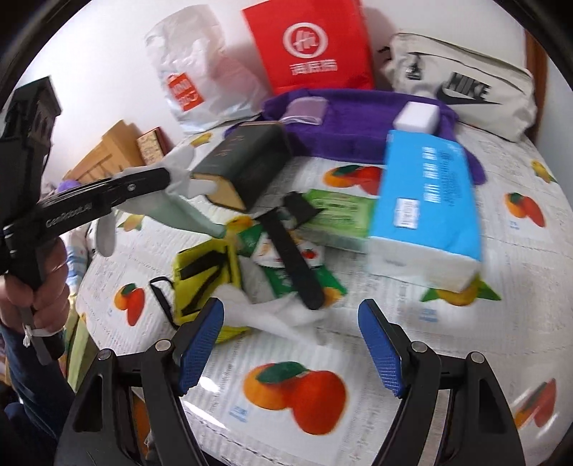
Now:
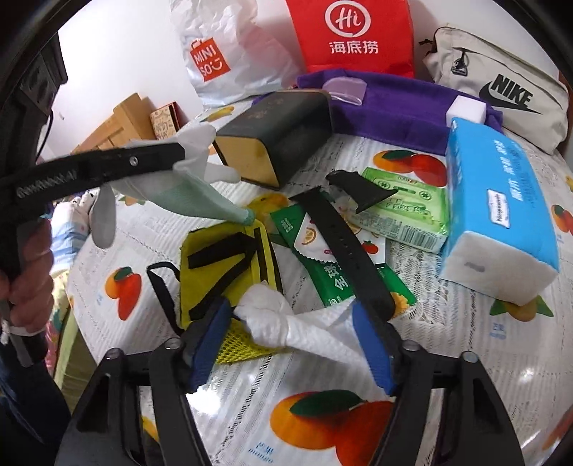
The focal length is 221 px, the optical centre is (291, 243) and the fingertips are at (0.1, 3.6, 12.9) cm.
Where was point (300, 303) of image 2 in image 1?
[259, 299]
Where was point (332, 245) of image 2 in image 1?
[280, 254]
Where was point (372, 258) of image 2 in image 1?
[309, 262]
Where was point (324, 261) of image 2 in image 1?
[275, 267]
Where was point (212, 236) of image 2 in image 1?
[195, 254]
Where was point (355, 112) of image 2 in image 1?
[307, 136]
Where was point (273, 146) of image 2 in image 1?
[237, 179]
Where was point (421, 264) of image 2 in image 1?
[355, 263]
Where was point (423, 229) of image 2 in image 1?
[349, 236]
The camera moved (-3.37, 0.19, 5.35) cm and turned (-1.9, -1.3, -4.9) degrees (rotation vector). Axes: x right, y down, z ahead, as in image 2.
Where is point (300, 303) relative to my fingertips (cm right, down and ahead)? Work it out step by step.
Match in image 1: (259, 299)
Lens distortion: small
With the camera's turn undone = (259, 299) rotated by (1.9, 1.3, 4.9) degrees = (260, 288)
Shift in x = 260 − 300 = -40 px
Pixels from centre = 260 − 291 = -31 px
Depth = (focal length × move right − pixels from centre × move ahead) ÷ shift = (221 × (-3.37) − (-31) × 5.35) ÷ (-40) = (-744.77 − (-165.85)) ÷ (-40) = -578.92 ÷ (-40) = 14.5 cm
Right of the camera ≈ 0.6 cm
Down from the camera ≈ 4.1 cm
From the fingertips = (right, down, depth) − fingertips = (0.6, 4.1, 14.5) − (0.1, 3.6, 12.9) = (0.5, 0.5, 1.6) cm
Between the fingers? maybe
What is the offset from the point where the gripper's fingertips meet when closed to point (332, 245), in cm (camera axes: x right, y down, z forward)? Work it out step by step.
Match in image 1: (280, 254)
Lens distortion: small
With the camera's turn undone = (280, 254) rotated by (1.9, 1.3, 4.9) degrees = (284, 246)
Shift in x = 284 − 332 = -48 px
Pixels from centre = 284 − 291 = -7 px
Depth = (focal length × move right − pixels from centre × move ahead) ÷ shift = (221 × (-3.37) − (-7) × 5.35) ÷ (-48) = (-744.77 − (-37.45)) ÷ (-48) = -707.32 ÷ (-48) = 14.7 cm
Right of the camera = (x − centre x) × depth ÷ focal length = (332 − 291) × 14.7 ÷ 221 = 2.7 cm
Down from the camera = (y − centre y) × depth ÷ focal length = (245 − 243) × 14.7 ÷ 221 = 0.1 cm
From the fingertips = (right, down, depth) − fingertips = (2.7, 0.1, 14.7) − (0.1, 3.6, 12.9) = (2.6, -3.5, 1.8) cm
Between the fingers? no
